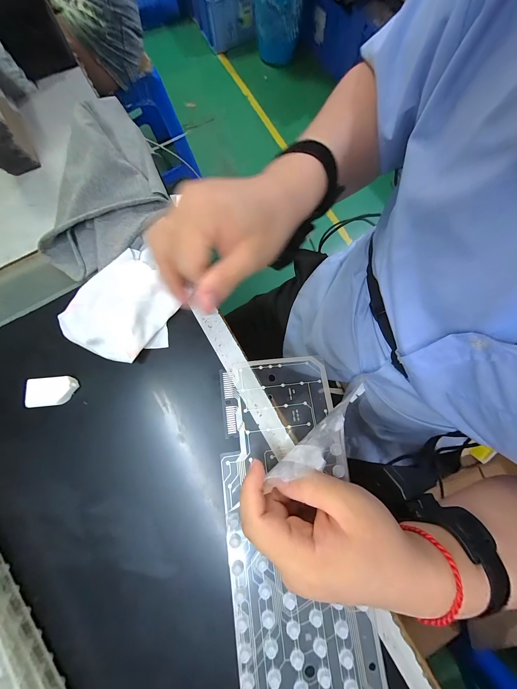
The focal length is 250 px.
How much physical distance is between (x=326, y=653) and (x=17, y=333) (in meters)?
0.39

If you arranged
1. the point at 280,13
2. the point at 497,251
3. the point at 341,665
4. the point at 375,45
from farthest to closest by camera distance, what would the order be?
the point at 280,13 > the point at 375,45 > the point at 341,665 > the point at 497,251

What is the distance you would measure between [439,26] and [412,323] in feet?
0.66

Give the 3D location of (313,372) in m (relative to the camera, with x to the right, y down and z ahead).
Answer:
(0.055, 0.027, 0.250)

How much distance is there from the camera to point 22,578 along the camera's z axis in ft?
0.69

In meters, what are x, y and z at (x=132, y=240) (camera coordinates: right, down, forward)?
(-0.130, -0.107, 0.260)

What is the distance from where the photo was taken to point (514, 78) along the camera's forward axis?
0.441ft

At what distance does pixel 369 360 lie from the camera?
1.028 feet

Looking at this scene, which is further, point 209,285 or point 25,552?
point 25,552

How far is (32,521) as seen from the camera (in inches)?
8.66

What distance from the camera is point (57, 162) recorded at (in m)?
0.29

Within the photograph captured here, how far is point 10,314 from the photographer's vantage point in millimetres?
254

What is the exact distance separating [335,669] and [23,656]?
0.773 feet

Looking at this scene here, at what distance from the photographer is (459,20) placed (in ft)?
0.48

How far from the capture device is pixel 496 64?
5.56 inches

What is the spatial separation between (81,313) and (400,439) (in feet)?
1.43

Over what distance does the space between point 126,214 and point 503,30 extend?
0.30 meters

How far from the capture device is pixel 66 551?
216mm

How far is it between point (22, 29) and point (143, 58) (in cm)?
80.0

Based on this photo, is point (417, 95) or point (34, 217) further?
point (34, 217)

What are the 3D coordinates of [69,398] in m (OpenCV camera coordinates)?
(-0.176, 0.051, 0.235)

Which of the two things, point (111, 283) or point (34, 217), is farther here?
point (34, 217)

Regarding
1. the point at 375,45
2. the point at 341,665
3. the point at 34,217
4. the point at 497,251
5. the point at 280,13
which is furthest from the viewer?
the point at 280,13
